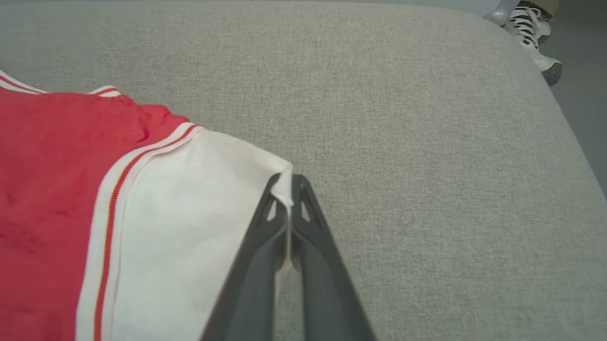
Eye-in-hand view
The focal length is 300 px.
### Which of pixel [282, 148] and pixel [118, 6] is the camera farther from?
a: pixel [282, 148] b: pixel [118, 6]
b

### depth of pixel [406, 223]
a: 0.20 m b: 0.12 m
a

### is pixel [125, 16] further away than 0.2 m from cam
a: Yes b: No
a

### Depth reading at pixel [464, 50]?
a: 0.46 m b: 0.28 m c: 0.76 m
b

